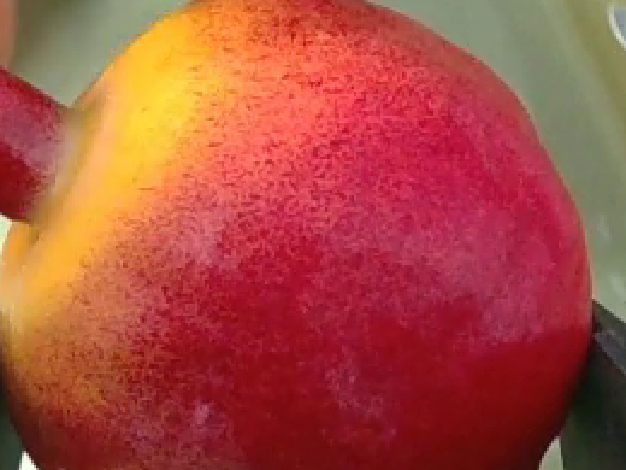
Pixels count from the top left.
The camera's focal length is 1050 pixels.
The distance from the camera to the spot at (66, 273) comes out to 10.4 centimeters.
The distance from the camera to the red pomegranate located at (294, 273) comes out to 9.9 centimeters.
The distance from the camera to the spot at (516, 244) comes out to 10.6 centimeters.
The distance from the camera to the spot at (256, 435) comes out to 10.0 centimeters.
